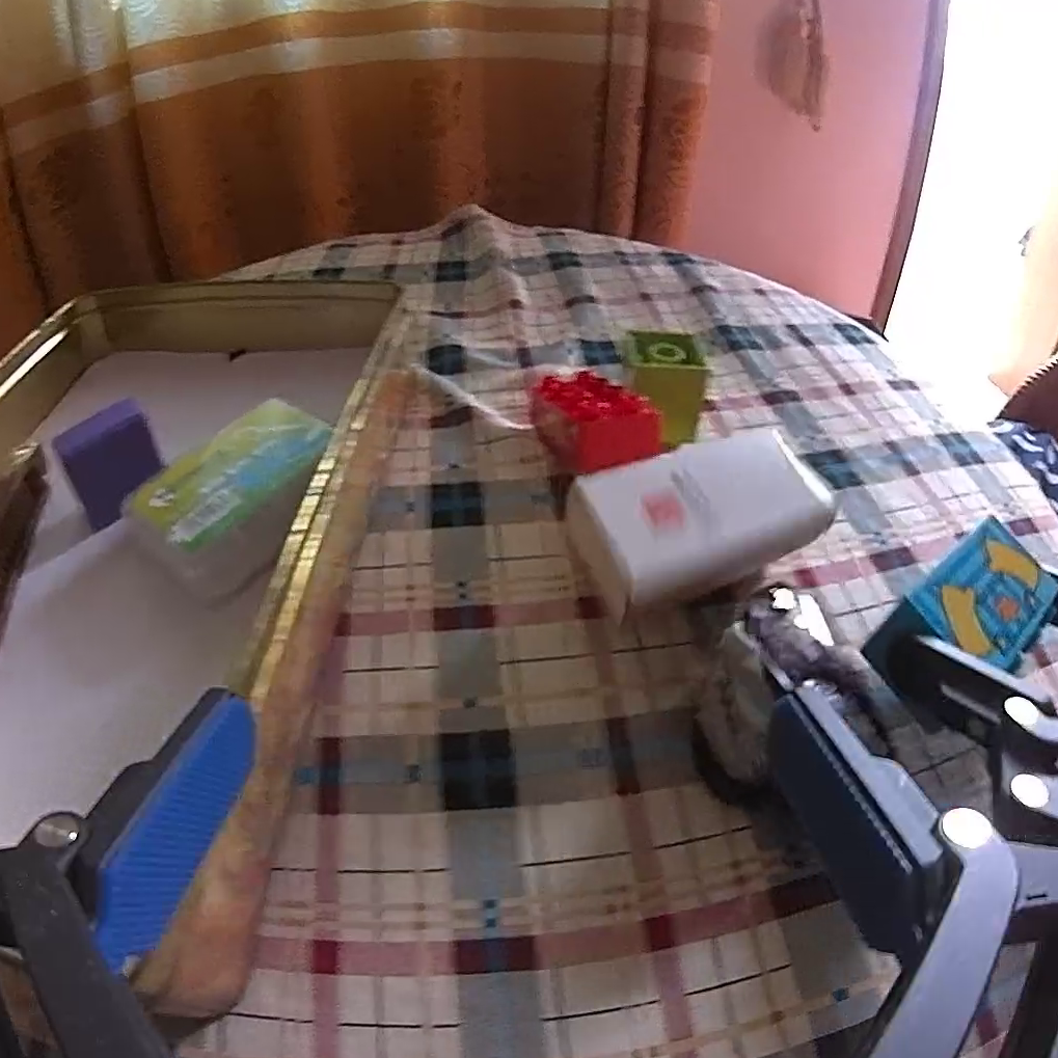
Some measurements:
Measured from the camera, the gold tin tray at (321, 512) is 172 mm away.
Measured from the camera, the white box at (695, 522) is 173 mm away.
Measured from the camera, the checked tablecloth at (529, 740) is 173 mm away.
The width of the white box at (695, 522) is 44 mm.
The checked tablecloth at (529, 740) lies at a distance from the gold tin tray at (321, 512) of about 87 mm.
